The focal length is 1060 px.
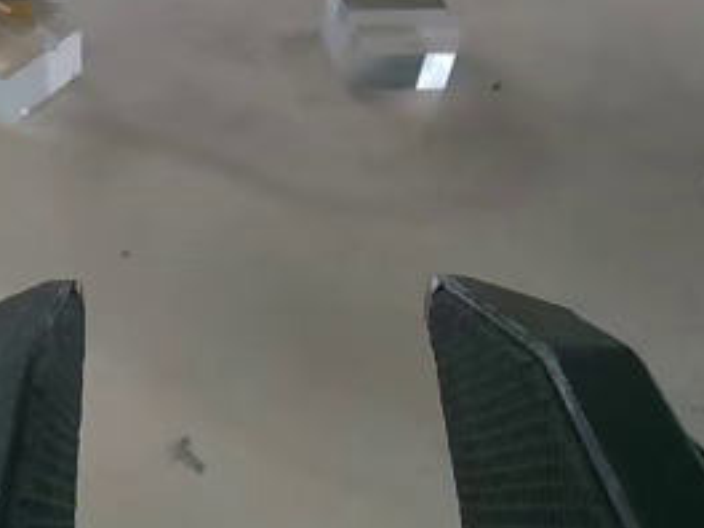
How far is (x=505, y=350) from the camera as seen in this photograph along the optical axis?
8.7cm

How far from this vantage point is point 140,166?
251mm

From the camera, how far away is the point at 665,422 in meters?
0.076

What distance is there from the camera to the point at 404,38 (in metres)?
0.273

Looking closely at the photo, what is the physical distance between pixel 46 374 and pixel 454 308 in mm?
40

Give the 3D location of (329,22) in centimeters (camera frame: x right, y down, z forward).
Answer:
(-0.6, -6.5, 28.9)

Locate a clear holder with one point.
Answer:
[6, 57]

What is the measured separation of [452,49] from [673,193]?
0.065 meters

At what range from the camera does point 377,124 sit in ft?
0.912

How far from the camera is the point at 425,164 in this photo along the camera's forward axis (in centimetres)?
27.1

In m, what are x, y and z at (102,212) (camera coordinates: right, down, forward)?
(-0.057, -0.012, 0.239)

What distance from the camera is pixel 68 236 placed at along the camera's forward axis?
232 mm

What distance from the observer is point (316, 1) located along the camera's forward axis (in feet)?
1.010

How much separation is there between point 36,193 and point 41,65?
3.8 cm
